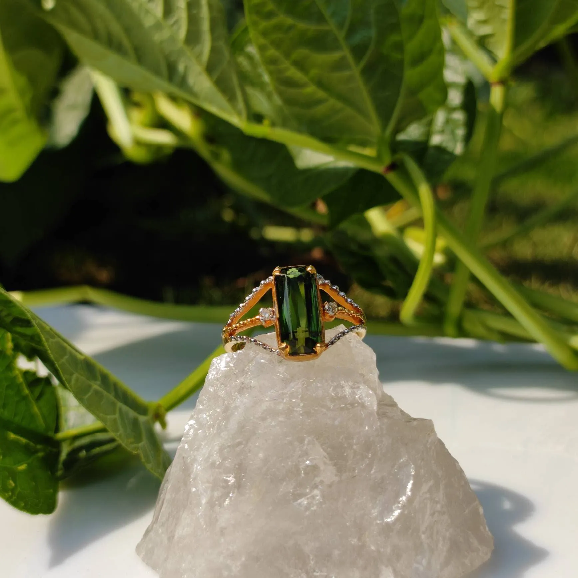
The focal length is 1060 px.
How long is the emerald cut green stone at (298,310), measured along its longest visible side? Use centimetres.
1.3 cm.
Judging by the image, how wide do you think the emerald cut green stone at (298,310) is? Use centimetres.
0.6 cm.
